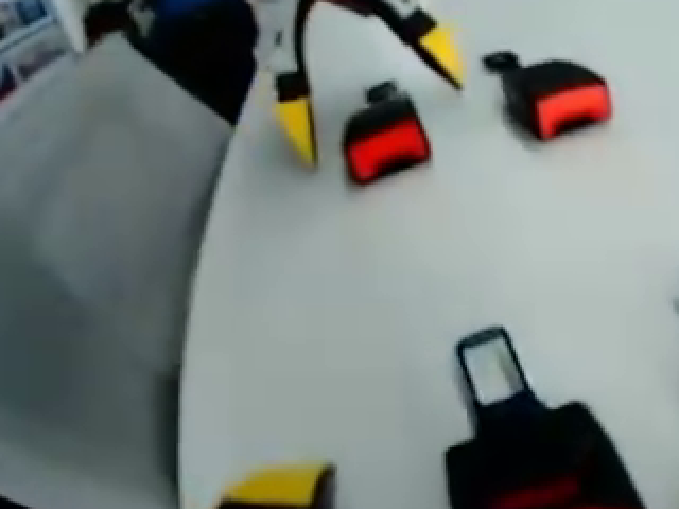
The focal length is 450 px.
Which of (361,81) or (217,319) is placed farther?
(361,81)

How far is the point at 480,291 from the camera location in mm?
180

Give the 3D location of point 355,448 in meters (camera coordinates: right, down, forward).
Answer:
(0.003, 0.072, 0.158)

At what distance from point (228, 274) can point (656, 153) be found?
260mm

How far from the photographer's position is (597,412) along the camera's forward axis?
4.79 inches

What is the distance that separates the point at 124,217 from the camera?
32.0cm

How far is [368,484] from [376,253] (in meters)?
0.116

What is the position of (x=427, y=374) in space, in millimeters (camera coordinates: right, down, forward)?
(32, 46, 165)

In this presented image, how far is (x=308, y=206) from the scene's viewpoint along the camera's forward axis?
28.9 centimetres

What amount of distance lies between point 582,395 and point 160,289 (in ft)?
0.928

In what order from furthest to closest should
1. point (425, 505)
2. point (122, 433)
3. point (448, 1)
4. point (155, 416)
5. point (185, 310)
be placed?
point (448, 1)
point (185, 310)
point (155, 416)
point (122, 433)
point (425, 505)

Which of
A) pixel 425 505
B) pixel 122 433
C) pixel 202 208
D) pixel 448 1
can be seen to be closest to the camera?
pixel 425 505

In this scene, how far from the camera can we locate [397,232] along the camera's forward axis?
0.759ft

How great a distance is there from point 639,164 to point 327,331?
0.584 ft

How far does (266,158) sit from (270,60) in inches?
4.02

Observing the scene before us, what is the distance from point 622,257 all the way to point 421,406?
10.3 cm

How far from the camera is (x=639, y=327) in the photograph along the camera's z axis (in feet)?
0.436

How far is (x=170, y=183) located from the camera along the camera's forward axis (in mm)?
388

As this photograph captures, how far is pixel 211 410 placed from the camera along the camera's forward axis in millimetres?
208

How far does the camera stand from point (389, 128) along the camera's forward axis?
0.813 ft

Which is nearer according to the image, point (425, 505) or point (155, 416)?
point (425, 505)

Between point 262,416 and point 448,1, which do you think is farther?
point 448,1

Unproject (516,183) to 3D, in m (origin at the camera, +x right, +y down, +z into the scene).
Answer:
(0.090, -0.038, 0.217)
